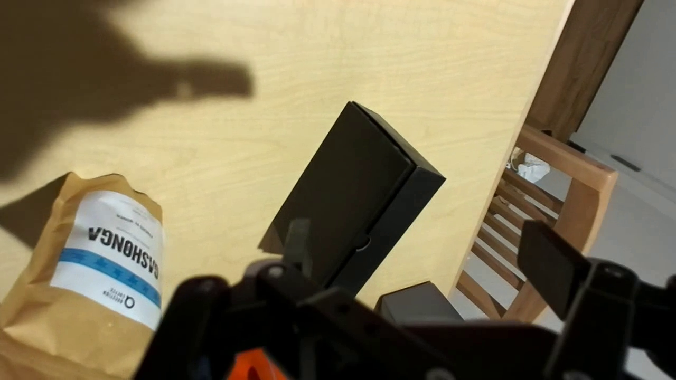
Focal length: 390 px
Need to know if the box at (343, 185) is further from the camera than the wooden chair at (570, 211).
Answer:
No.
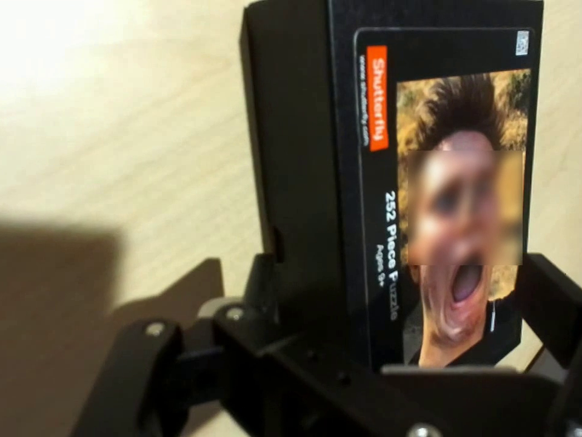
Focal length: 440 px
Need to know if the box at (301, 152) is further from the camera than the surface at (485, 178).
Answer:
No.
